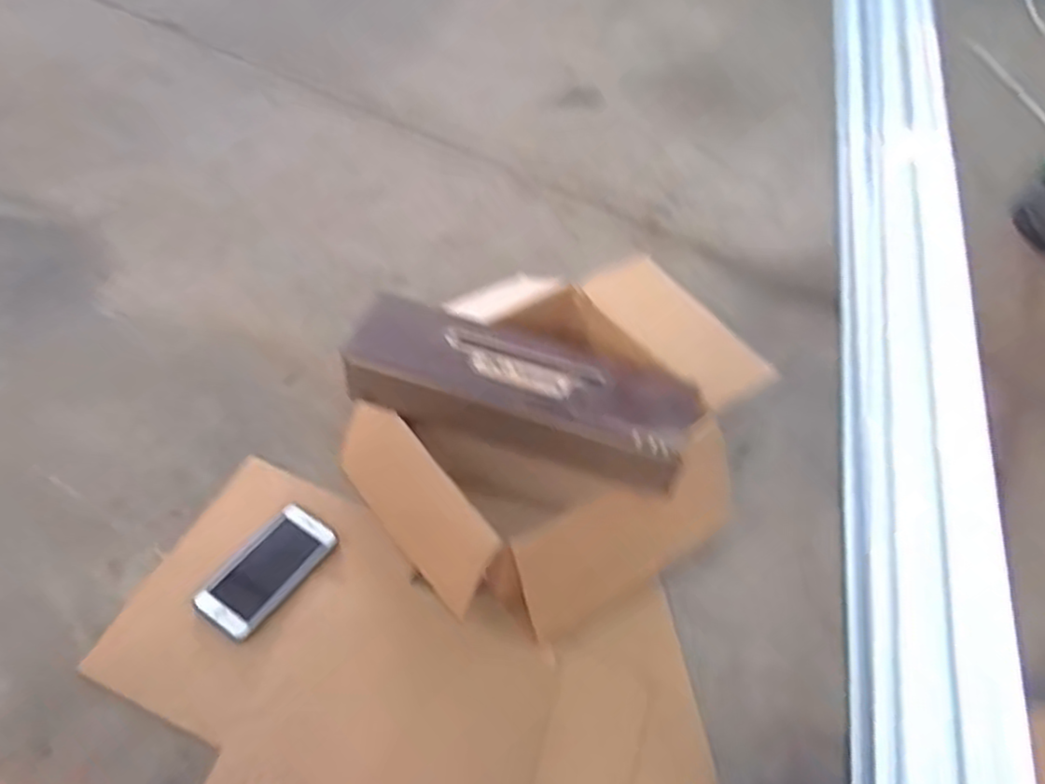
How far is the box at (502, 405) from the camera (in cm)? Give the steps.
Edge pixels: (347, 342), (685, 440)
Actual span across the view ≈ 38.6 cm
Span in pixels = √((685 - 347)² + (440 - 342)²) = 352 px
Focal length ≈ 740 px
Depth = focal length × actual span / span in pixels = 740 × 38.6 / 352 = 81.1 cm
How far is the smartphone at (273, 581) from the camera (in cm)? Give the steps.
Edge pixels: (212, 624), (319, 518)
Actual span across the view ≈ 17.0 cm
Span in pixels = √((319 - 212)² + (624 - 518)²) = 151 px
Depth = focal length × actual span / span in pixels = 740 × 17.0 / 151 = 83.3 cm
